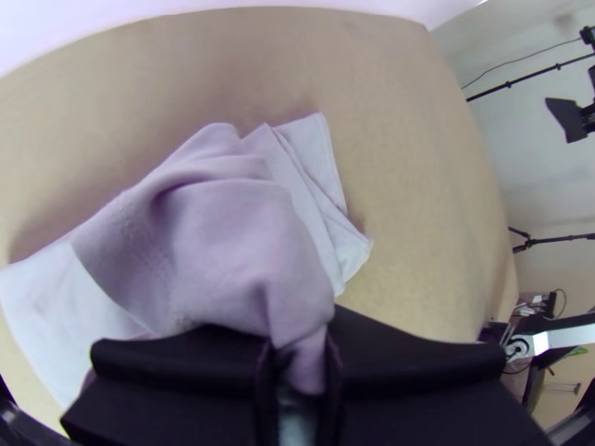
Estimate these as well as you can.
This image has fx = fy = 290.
Would the spot at pixel column 123, row 88 be farther from the viewpoint than the spot at pixel column 393, row 220?
Options: Yes | No
No
distance the spot at pixel column 98, row 149 and the spot at pixel column 482, row 301
Options: 1.074 m | 0.650 m
0.650 m
How far is the spot at pixel column 482, row 301 from me, looking through this camera?
Options: 0.726 m | 0.476 m | 1.106 m | 0.313 m
0.476 m
camera to the spot at pixel column 98, row 149 distance pls
Options: 0.191 m | 0.105 m
0.191 m
Estimate the camera's range to the spot at pixel column 426, row 186.
Options: 0.789 m | 0.398 m | 0.282 m | 0.560 m
0.398 m
